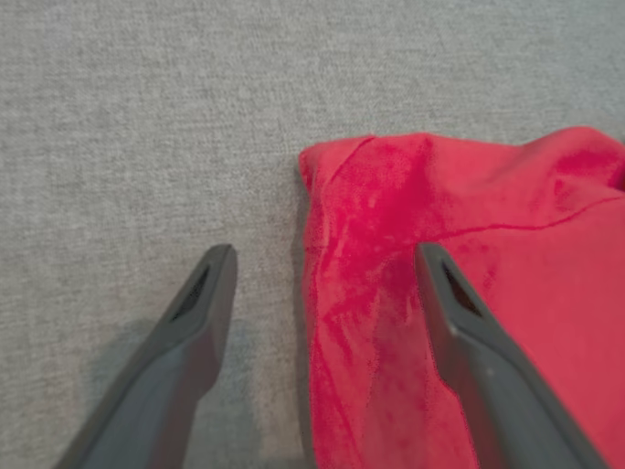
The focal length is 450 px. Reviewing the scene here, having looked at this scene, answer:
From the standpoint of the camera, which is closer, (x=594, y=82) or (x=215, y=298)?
(x=215, y=298)

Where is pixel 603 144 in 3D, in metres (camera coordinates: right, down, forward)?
(0.102, -0.031, 0.148)

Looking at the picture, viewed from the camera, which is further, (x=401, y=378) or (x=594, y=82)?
(x=594, y=82)

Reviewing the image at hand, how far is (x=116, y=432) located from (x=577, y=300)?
0.126 metres

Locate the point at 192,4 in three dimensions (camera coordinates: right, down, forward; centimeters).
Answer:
(-3.8, -7.3, 13.9)

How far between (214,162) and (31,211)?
1.79 inches

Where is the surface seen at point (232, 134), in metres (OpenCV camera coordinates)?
(-0.023, -0.029, 0.129)

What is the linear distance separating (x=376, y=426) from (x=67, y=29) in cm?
13.6

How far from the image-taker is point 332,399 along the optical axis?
0.111 metres

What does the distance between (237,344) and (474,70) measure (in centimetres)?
13.4

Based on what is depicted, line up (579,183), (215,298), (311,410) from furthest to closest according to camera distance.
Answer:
(579,183), (311,410), (215,298)

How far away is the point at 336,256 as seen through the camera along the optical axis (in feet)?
0.397

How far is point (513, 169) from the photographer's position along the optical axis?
0.134 metres

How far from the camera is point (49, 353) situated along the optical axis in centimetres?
10.1

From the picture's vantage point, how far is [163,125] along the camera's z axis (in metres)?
0.124

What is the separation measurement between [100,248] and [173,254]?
0.017m

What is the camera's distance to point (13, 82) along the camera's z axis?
4.57 inches

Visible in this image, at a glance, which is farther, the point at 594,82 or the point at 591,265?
the point at 594,82

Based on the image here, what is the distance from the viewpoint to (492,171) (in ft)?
0.450

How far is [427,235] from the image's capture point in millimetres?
124

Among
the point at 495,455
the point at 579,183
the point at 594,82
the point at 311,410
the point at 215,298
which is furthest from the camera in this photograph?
the point at 594,82

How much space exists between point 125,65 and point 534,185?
0.126 meters

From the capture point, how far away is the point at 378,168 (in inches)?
5.02
